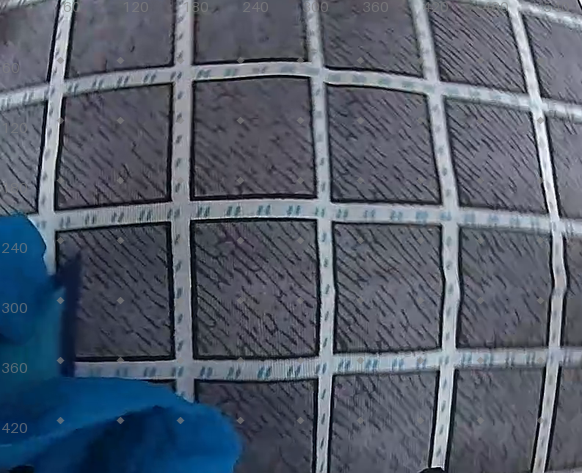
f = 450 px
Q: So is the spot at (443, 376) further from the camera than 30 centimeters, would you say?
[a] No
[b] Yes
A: [a]
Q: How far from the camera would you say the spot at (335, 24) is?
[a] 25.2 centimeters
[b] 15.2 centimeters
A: [b]
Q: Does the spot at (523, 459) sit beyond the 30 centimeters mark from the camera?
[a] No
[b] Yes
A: [a]
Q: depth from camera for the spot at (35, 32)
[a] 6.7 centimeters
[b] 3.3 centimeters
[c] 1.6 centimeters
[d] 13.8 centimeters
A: [d]
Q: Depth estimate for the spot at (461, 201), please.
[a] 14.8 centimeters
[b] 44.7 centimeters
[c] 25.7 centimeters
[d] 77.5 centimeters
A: [a]
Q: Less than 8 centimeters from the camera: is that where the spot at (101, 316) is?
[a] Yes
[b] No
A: [b]
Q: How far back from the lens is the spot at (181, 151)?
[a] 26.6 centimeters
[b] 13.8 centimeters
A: [b]
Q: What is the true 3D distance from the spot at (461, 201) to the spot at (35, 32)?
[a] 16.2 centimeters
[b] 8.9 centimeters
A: [a]
